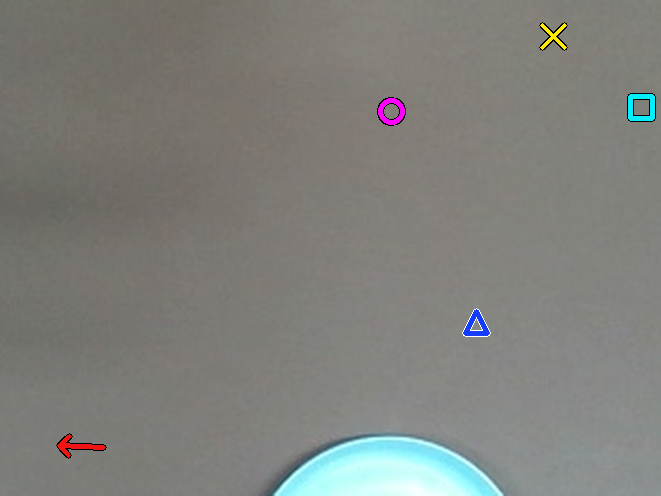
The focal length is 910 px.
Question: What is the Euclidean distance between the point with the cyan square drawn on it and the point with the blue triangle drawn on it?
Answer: 8.2 inches

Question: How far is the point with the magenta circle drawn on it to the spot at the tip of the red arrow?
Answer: 12.8 inches

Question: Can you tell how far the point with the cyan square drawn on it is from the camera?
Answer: 26.7 inches

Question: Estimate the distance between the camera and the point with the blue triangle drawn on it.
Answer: 24.9 inches

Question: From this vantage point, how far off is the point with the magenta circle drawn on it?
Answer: 26.1 inches

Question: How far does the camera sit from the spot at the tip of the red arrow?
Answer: 23.3 inches

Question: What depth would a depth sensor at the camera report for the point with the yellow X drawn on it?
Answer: 27.0 inches

